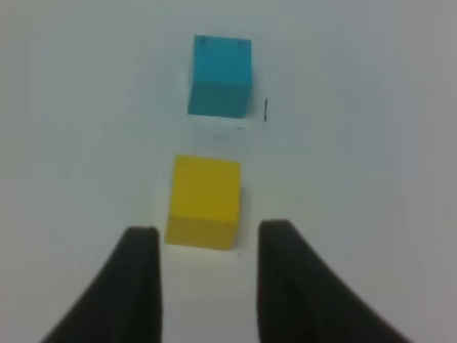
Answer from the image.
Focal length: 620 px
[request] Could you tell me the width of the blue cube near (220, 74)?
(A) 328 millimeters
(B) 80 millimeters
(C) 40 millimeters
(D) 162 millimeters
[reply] C
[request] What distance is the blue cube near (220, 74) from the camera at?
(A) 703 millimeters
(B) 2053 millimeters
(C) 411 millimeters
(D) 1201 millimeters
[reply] C
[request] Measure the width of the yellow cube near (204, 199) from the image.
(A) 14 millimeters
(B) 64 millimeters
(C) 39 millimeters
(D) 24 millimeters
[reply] C
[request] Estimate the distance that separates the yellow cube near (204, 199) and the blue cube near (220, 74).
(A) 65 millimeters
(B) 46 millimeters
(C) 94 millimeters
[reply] C
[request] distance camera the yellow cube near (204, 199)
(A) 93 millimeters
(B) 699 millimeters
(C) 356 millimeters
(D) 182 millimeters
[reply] C
